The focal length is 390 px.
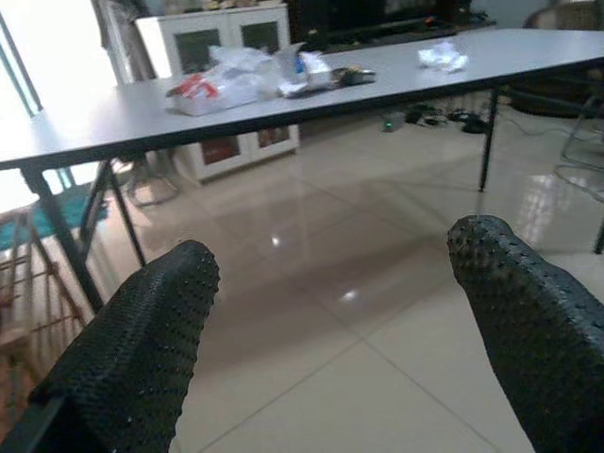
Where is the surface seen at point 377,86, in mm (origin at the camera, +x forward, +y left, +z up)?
(838, -160, 316)

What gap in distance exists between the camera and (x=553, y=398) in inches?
2.51

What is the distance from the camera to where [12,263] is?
770mm

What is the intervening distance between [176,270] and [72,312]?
3.737ft

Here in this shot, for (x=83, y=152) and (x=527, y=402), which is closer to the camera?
(x=527, y=402)

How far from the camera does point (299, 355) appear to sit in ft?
3.312

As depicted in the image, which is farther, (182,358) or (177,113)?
(177,113)

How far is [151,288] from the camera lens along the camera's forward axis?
0.072m

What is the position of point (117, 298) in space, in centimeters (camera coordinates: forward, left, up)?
(7.0, 3.5, -1.3)

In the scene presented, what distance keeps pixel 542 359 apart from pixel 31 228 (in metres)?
1.105

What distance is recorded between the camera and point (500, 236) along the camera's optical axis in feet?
0.272

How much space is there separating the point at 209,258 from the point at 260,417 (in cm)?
89.6

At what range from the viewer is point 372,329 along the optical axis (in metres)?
1.061

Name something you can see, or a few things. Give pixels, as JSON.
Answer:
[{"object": "white cabinet", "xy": [217, 38]}]

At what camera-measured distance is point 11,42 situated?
1.596m

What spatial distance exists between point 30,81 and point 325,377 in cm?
179.0

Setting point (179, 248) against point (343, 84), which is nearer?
point (179, 248)

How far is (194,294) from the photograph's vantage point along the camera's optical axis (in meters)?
0.085
